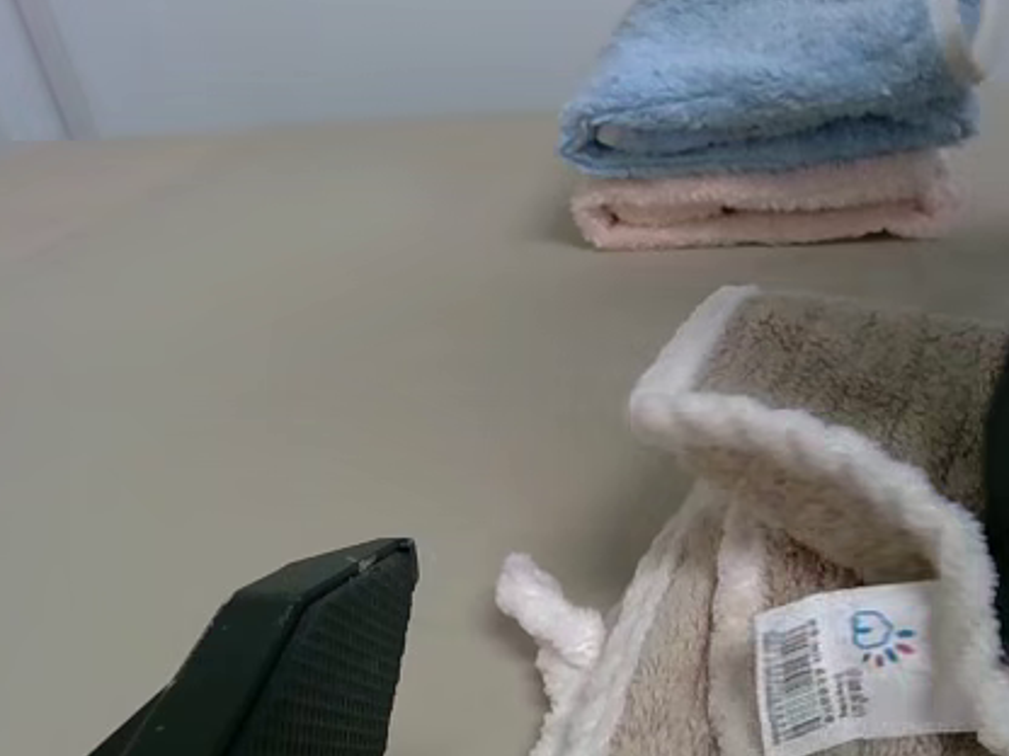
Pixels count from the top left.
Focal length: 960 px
What's the depth to the pink folded towel (inches)? No need to be exact.

15 inches

Jaw opening for the white barcode label (inches)? No need to be exact.

1 inch

Estimate depth: the white barcode label. Report lengths in inches. No need to be exact.

6 inches

How far is it from the white barcode label over to the pink folded towel (inches)? No need to be exact.

11 inches

